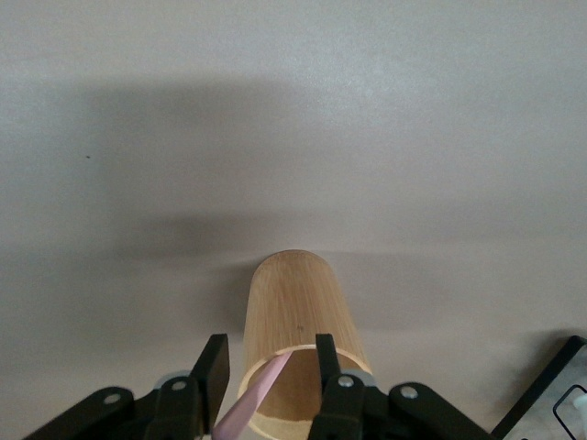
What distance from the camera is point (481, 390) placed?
38.1 cm

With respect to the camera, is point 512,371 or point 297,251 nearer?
point 297,251

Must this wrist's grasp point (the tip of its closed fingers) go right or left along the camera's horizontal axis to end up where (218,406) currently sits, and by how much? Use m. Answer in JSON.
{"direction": "left", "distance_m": 0.019}

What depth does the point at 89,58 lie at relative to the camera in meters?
0.25

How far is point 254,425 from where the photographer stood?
0.22 meters

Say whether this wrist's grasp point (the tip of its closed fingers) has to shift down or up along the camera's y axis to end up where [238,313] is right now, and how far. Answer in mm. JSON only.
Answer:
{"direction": "down", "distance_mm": 25}

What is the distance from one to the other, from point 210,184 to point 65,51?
134 millimetres

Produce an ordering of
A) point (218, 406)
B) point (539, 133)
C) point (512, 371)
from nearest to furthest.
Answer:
1. point (218, 406)
2. point (539, 133)
3. point (512, 371)

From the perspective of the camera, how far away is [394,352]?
1.165ft

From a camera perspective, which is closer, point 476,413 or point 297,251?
point 297,251

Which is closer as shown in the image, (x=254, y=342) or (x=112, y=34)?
(x=254, y=342)

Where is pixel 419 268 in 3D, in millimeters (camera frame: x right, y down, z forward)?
(113, 43, 322)

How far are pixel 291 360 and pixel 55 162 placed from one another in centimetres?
24.1

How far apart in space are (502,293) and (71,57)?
41.1cm

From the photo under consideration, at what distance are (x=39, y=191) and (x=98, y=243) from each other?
0.194 feet

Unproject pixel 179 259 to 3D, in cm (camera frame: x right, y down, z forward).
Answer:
(-10.1, 3.3, 30.6)

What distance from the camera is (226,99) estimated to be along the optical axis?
0.863ft

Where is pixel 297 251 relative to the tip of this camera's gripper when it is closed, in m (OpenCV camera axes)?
(0.012, -0.034, 0.144)

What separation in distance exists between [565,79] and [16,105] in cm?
41.3

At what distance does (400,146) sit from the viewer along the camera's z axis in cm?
28.3

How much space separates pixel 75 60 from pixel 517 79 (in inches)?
12.85

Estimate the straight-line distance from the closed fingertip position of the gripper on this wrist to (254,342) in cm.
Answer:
5.8

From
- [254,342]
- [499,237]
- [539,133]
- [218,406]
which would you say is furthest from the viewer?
[499,237]

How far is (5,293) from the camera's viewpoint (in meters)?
0.31

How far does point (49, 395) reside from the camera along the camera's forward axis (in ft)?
1.15

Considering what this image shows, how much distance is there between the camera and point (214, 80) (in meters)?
0.26

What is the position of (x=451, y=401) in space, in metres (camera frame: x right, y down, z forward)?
(0.170, 0.196, 0.384)
